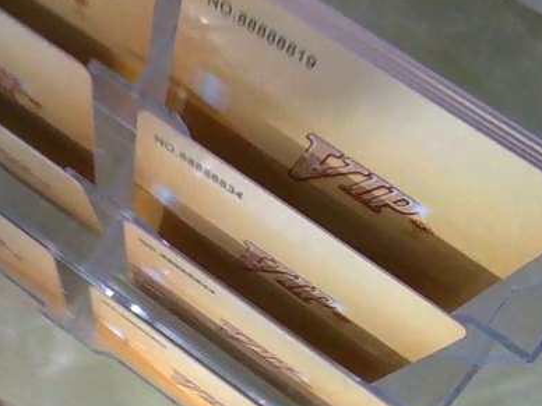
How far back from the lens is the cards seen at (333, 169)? Roughly 0.123 m
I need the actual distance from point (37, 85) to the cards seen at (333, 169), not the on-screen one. Roughly 0.082 m
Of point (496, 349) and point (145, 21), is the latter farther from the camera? No
